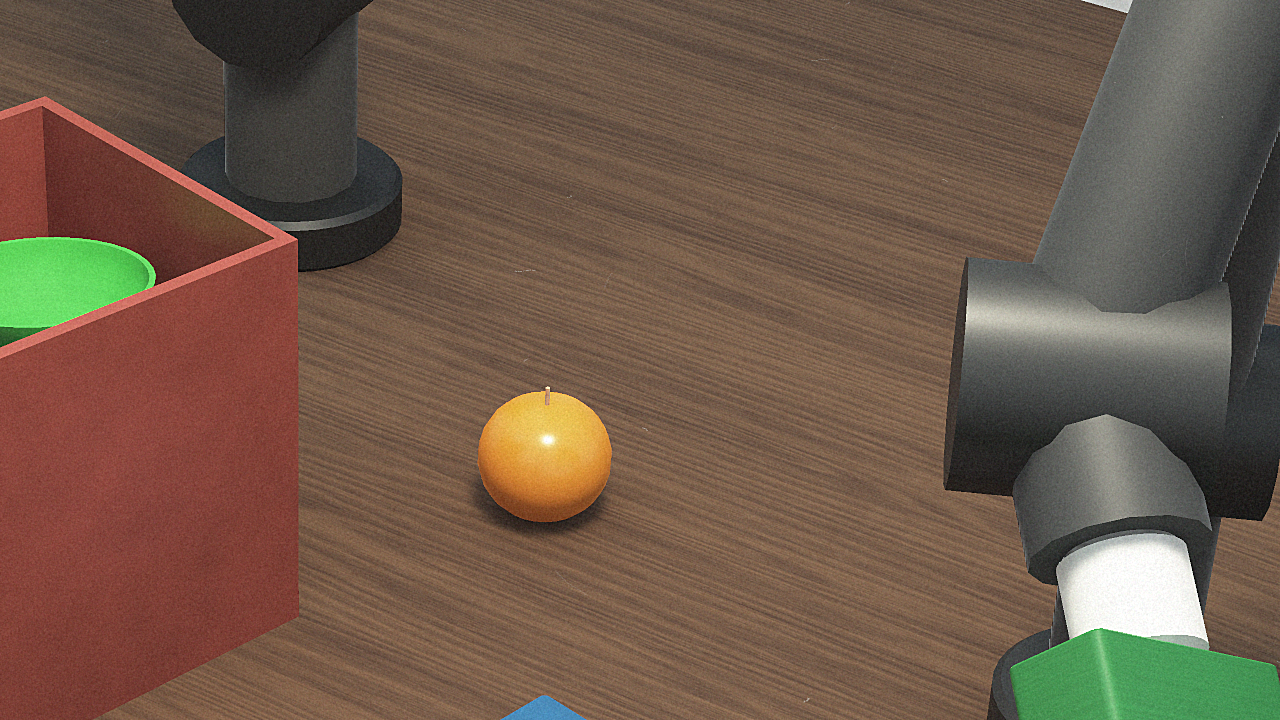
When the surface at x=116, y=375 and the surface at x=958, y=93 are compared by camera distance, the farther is the surface at x=958, y=93.
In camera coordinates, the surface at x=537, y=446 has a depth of 1.63 m.
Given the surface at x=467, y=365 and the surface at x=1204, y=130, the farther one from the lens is the surface at x=467, y=365.
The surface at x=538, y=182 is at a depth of 2.01 m.
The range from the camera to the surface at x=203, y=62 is 2.14 m.
